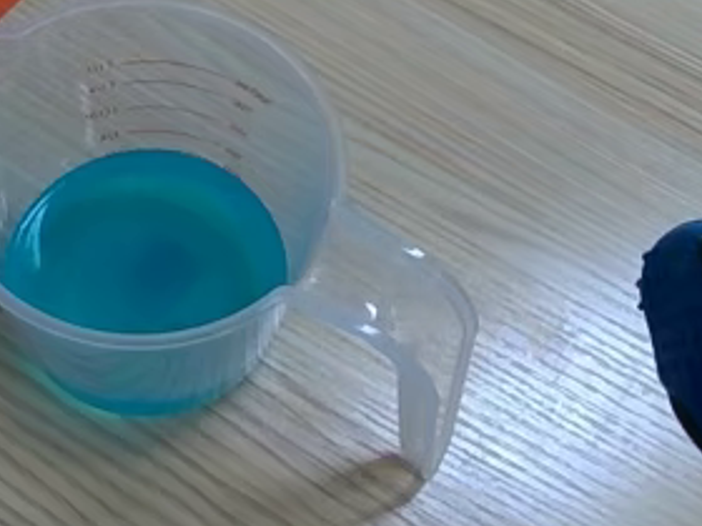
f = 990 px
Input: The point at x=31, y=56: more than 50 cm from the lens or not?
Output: no
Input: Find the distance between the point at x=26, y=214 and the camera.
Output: 25.8 cm
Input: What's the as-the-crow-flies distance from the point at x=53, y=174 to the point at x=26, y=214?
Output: 1.4 cm
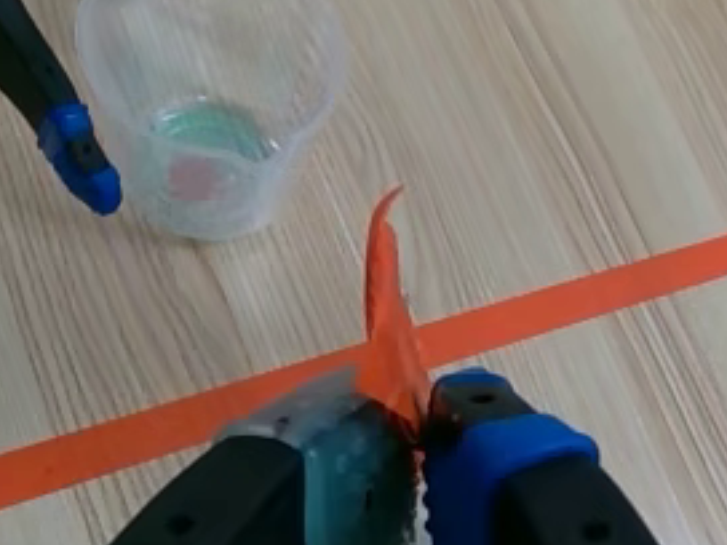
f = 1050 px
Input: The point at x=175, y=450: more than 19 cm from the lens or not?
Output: yes
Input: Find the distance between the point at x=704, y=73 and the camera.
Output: 54.6 cm
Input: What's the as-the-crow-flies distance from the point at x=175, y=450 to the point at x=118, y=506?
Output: 3.0 cm
